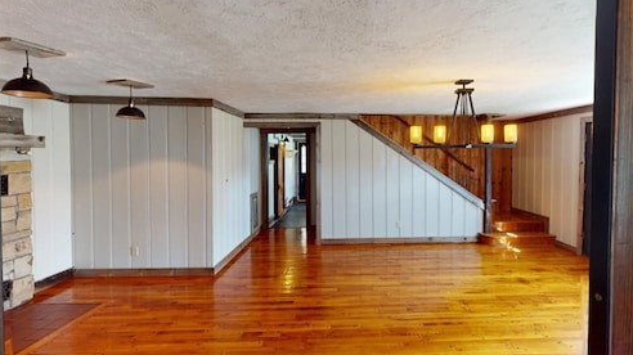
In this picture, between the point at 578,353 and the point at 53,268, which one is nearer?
the point at 578,353

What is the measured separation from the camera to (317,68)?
10.3 ft

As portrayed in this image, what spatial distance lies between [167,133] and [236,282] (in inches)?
83.7

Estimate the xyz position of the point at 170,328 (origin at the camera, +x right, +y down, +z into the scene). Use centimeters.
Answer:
(-129, 136, 343)

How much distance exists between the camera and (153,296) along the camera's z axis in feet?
14.0

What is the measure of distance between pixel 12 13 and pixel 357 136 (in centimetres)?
486

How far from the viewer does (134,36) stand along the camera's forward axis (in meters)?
2.37

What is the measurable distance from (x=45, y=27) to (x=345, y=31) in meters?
1.77

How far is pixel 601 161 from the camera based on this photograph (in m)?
0.64

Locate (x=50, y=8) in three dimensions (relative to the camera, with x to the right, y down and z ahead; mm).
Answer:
(-1353, -876, 1967)

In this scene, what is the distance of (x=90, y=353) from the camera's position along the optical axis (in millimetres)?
3089

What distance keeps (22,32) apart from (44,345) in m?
2.49

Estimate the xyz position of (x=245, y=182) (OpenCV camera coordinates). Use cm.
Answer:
(-121, 7, 645)

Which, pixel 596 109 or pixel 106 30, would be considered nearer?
pixel 596 109

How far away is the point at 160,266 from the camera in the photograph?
16.4 ft

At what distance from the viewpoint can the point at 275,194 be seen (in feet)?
30.2

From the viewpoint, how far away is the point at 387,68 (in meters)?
3.06

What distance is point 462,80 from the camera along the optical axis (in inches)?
135

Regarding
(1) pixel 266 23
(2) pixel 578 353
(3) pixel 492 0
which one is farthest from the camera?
(2) pixel 578 353

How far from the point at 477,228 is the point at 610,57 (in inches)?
246

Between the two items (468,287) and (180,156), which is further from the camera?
(180,156)

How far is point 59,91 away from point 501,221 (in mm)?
6896

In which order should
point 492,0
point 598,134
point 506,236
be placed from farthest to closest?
point 506,236 → point 492,0 → point 598,134
